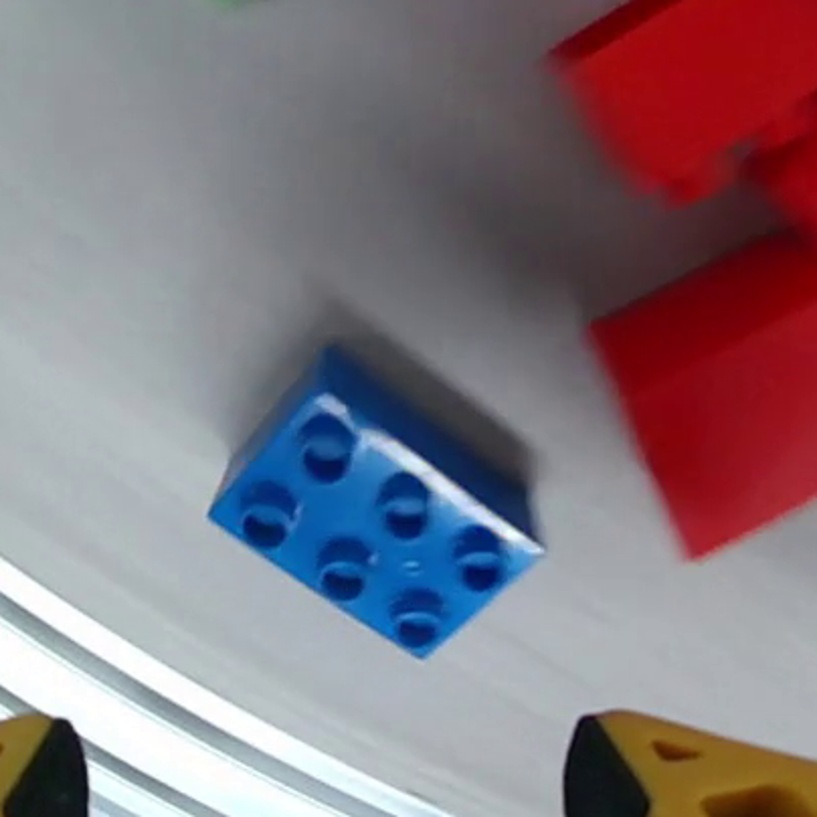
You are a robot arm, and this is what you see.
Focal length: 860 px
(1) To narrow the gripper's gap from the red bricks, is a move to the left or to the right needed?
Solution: right
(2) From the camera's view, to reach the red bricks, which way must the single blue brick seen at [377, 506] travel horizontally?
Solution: right
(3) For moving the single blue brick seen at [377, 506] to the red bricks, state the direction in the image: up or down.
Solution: up
